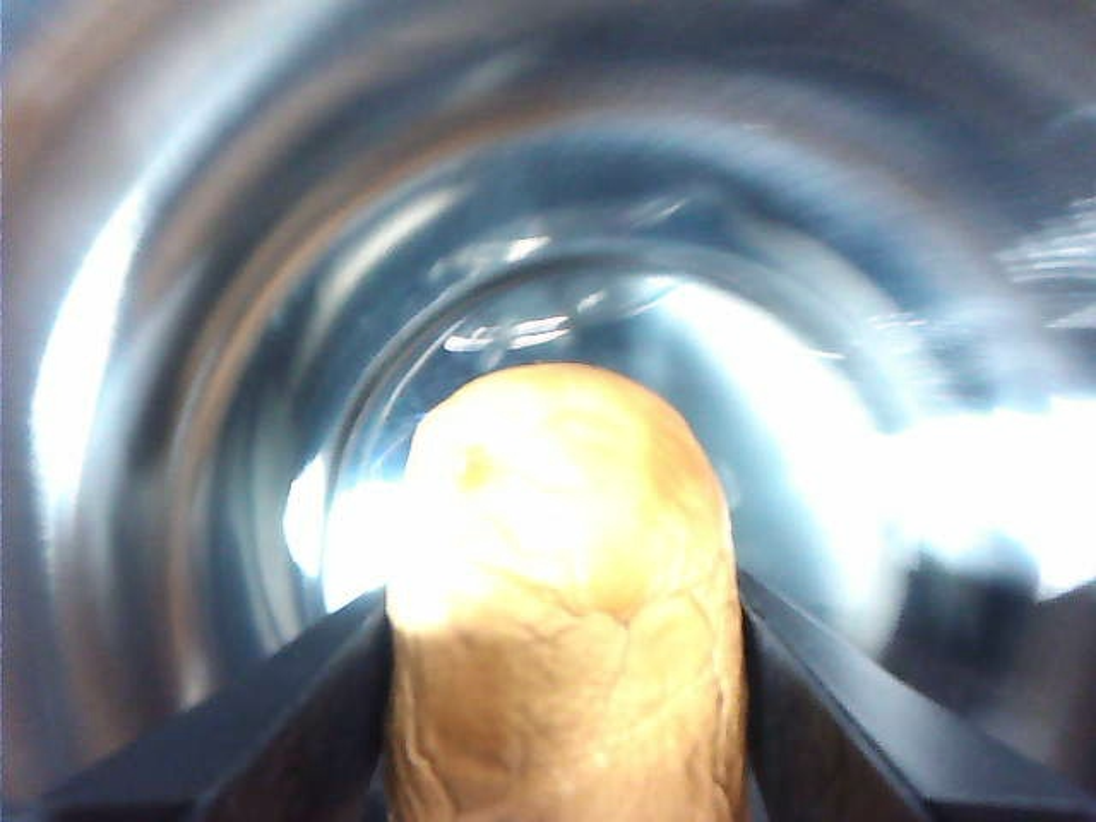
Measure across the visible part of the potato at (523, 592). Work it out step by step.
Real size ~ 4.6 cm
Opposite edges: (387, 592), (737, 592)
Size in the image = 737 - 387 = 350 px
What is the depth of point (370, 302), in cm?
15.0
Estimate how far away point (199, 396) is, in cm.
14.2
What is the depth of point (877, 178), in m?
0.129
